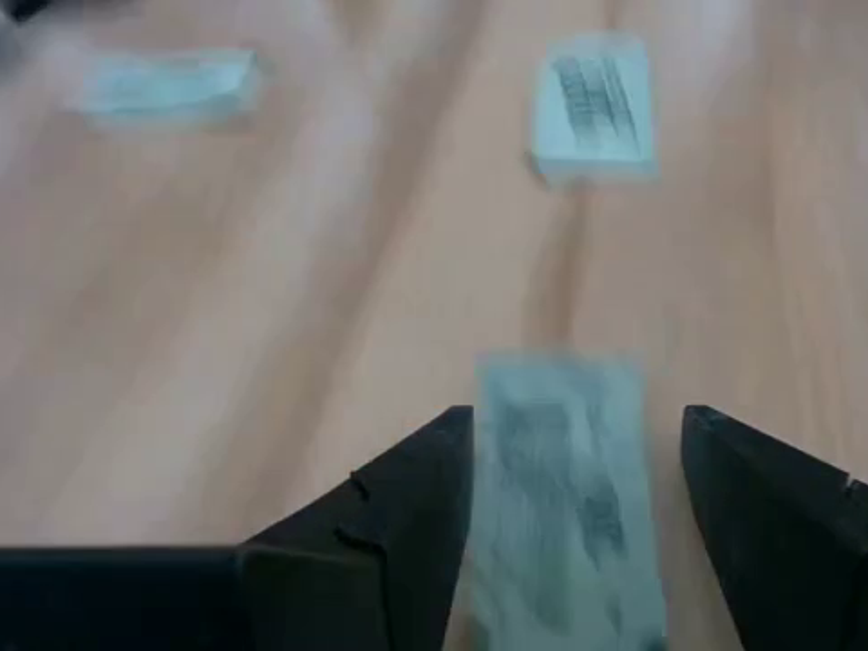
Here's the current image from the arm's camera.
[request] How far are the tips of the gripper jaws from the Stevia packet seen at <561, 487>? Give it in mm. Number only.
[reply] 11
